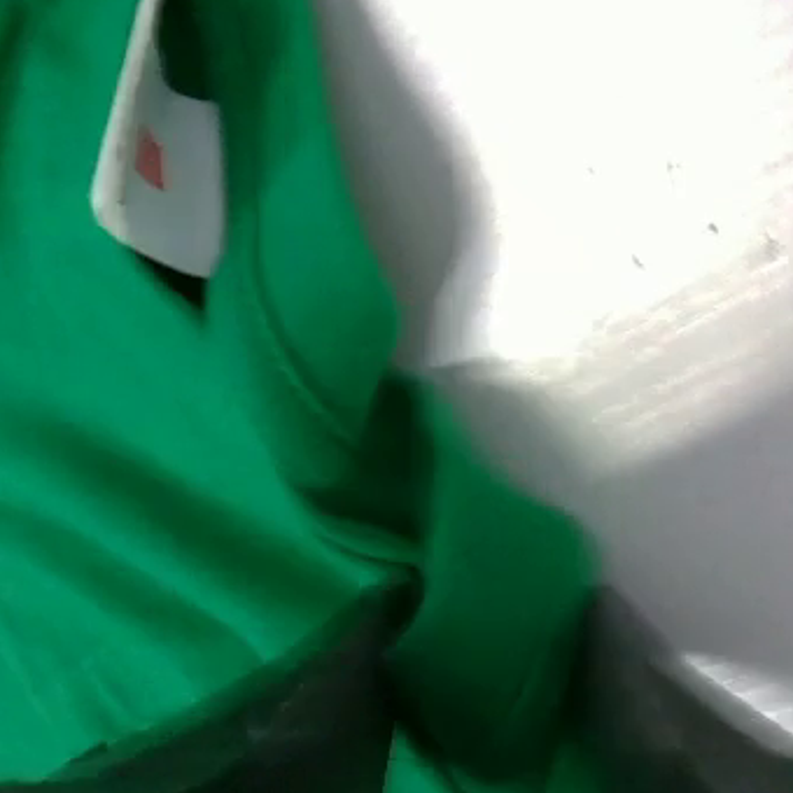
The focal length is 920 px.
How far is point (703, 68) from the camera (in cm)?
11.0
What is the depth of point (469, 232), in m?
0.13
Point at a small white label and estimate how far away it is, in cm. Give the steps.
Location: (159, 171)
Endpoints: (108, 124), (218, 124)
Size in pixels = 218 − 108 = 110 px
Physical size ≈ 1.5 cm
Depth = focal length × physical size / size in pixels = 920 × 1.5 / 110 = 12.5 cm
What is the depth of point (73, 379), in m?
0.16
